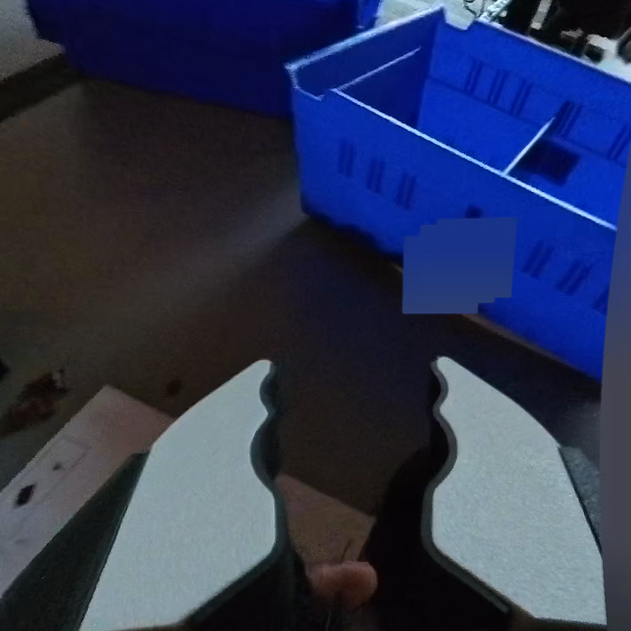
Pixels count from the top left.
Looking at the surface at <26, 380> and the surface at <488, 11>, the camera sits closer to the surface at <26, 380>.
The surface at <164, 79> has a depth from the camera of 48 cm.
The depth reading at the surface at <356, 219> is 35 cm.
